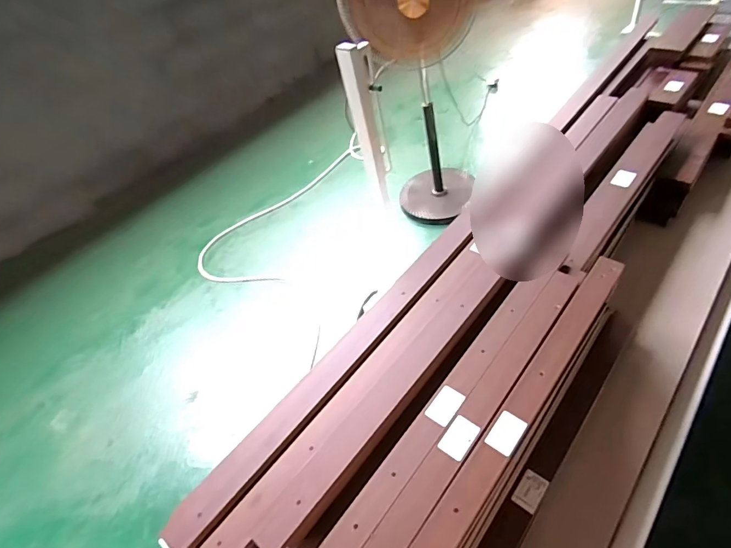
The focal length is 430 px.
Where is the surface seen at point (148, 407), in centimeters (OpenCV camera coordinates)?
(-83.4, 51.7, 176.4)

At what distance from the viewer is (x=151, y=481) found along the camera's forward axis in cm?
156.1

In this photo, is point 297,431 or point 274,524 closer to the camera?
point 274,524

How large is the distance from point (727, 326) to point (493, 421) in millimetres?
686

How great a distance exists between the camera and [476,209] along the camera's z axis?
110.3cm

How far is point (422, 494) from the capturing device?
61.5cm

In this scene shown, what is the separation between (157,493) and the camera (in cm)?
152.7

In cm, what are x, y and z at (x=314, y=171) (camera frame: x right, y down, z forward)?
(-32.5, -66.7, 284.1)

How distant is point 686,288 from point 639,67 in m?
1.075

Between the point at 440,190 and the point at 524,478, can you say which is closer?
the point at 524,478

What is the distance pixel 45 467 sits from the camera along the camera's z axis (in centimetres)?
162.4

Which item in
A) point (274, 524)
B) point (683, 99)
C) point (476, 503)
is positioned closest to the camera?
point (476, 503)

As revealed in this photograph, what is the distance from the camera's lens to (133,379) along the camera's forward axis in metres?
1.855

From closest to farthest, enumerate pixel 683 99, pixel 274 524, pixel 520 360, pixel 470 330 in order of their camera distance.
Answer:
pixel 274 524, pixel 520 360, pixel 470 330, pixel 683 99

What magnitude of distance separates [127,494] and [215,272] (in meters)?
1.034

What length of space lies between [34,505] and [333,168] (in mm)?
2110

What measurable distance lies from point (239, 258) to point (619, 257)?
1.810 m

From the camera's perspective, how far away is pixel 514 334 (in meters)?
0.764

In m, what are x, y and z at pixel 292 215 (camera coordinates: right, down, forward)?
(-0.413, -0.335, 2.530)

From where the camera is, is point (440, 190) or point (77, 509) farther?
point (440, 190)

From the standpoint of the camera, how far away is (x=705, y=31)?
1.577 metres

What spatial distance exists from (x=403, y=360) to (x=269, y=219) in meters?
1.896

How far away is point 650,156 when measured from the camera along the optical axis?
3.561 ft
